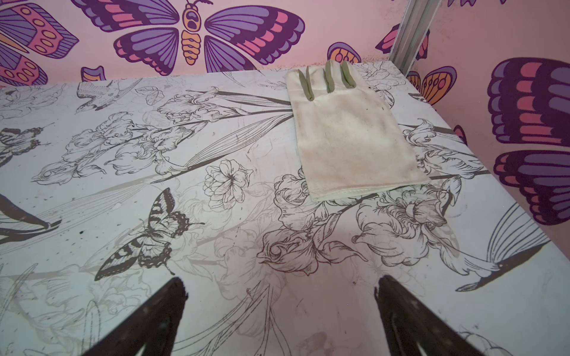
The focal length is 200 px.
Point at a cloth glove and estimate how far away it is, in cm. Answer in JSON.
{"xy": [348, 132], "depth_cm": 25.8}
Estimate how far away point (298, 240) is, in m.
0.185
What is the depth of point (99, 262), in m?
0.177
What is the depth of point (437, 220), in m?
0.193
